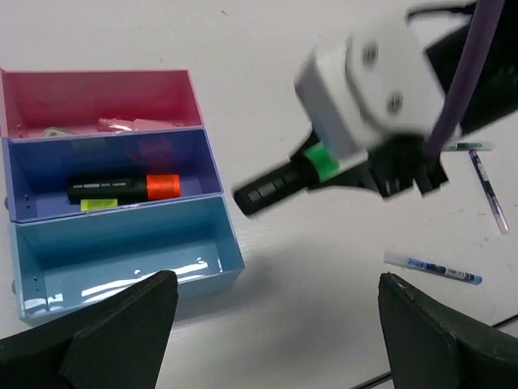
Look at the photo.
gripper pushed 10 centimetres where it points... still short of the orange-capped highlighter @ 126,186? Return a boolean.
True
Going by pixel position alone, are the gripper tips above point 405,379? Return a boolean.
True.
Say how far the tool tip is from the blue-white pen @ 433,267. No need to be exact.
Around 38 centimetres, I'd say.
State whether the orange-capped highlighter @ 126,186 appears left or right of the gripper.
Pretty sure it's left.
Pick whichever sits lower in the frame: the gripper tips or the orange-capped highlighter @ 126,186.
The gripper tips are lower in the frame.
